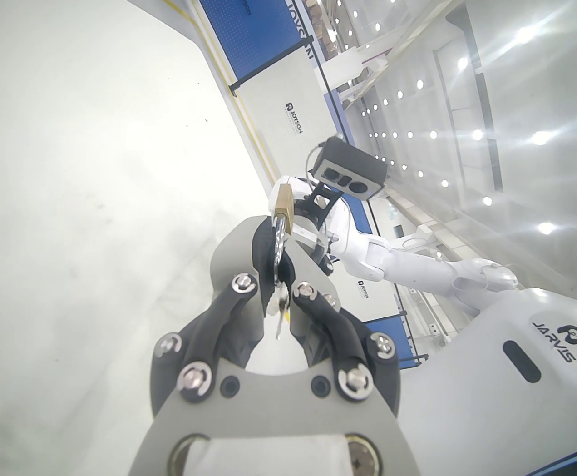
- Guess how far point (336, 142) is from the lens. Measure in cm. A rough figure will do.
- The depth of point (336, 142) is 20cm.
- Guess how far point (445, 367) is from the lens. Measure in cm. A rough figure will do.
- The depth of point (445, 367) is 41cm.
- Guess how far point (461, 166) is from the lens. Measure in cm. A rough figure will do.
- The depth of point (461, 166) is 551cm.
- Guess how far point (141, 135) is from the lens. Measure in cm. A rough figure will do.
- The depth of point (141, 135) is 30cm.
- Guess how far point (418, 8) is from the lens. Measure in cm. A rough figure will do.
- The depth of point (418, 8) is 449cm.
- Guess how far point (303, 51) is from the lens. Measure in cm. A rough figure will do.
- The depth of point (303, 51) is 254cm.
